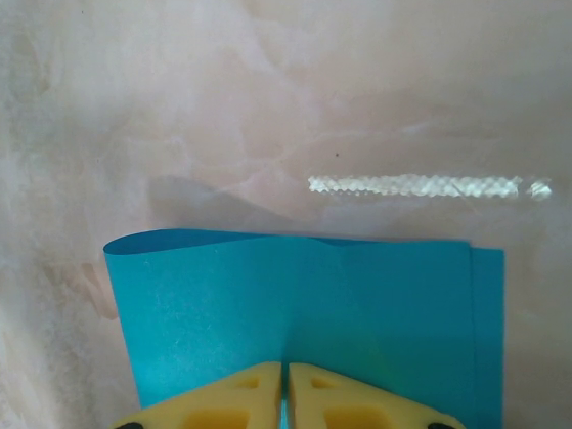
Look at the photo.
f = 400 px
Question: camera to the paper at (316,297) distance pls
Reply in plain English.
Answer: It's about 8.4 cm away.

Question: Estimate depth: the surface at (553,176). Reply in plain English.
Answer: 5.8 cm from the camera.

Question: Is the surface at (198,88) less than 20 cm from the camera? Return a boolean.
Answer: True

